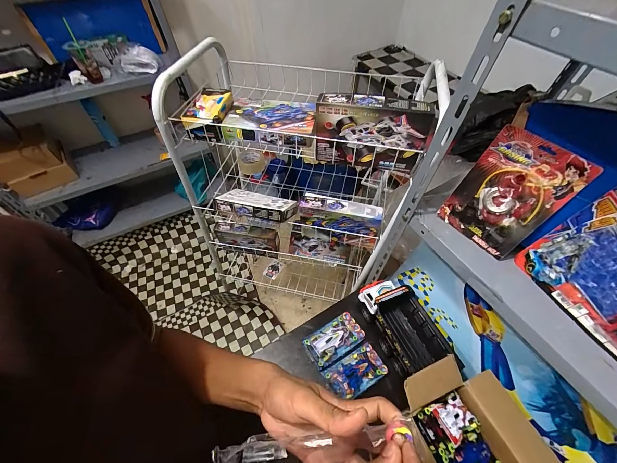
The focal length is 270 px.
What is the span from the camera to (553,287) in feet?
1.573

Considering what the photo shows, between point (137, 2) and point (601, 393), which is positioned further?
point (137, 2)

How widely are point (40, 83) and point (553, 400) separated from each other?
6.922ft

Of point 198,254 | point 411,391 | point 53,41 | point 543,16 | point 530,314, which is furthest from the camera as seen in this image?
point 198,254

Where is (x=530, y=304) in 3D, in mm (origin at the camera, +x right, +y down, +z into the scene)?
(420, 139, 503)

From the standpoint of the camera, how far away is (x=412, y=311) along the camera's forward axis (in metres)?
0.789

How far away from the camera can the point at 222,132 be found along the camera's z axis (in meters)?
0.666

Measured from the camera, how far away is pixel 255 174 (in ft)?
3.553

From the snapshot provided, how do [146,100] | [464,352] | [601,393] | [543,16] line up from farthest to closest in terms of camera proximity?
[146,100] > [464,352] > [601,393] > [543,16]

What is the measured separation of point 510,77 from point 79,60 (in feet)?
6.144

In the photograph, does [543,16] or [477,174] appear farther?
[477,174]

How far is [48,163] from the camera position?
4.542ft

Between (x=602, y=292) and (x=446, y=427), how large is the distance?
39.6cm

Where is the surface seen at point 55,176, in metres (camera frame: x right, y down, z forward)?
(-1.362, -0.298, 1.434)

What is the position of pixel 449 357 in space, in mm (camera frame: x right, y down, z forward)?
(334, 298, 632)

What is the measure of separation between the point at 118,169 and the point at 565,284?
6.854ft

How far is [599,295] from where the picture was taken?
0.414 meters

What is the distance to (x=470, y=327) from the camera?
76.9cm

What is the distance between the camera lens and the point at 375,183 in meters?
1.062

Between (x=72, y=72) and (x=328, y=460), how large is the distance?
5.502 feet

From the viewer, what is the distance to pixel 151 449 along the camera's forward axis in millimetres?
234

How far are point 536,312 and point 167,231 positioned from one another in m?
2.052

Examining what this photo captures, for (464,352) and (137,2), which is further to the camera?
(137,2)
